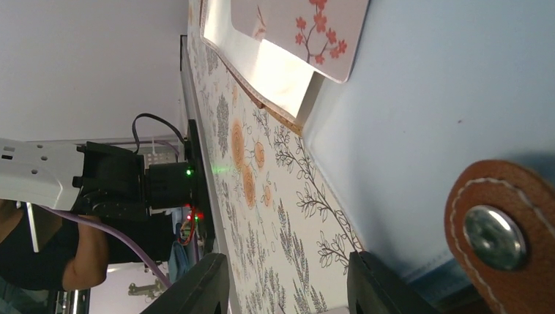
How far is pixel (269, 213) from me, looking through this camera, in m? 0.191 m
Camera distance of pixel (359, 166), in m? 0.103 m
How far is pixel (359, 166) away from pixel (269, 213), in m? 0.099 m
